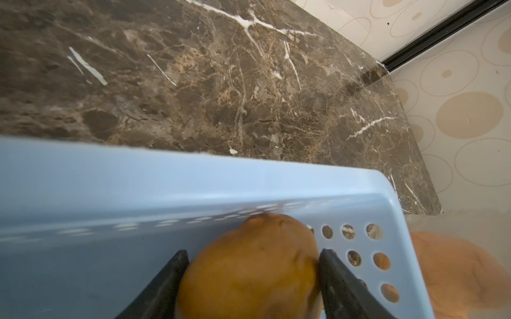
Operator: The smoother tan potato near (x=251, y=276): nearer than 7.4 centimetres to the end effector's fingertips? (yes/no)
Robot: Yes
